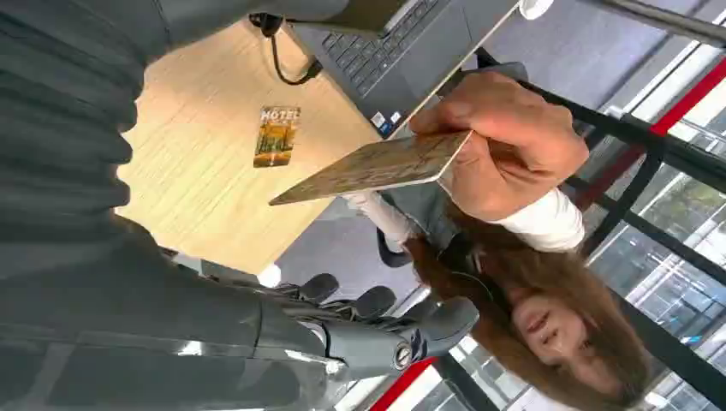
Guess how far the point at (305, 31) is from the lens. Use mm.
around 395mm
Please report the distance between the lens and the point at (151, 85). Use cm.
around 34.6cm
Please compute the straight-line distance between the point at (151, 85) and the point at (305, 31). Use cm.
around 16.4cm
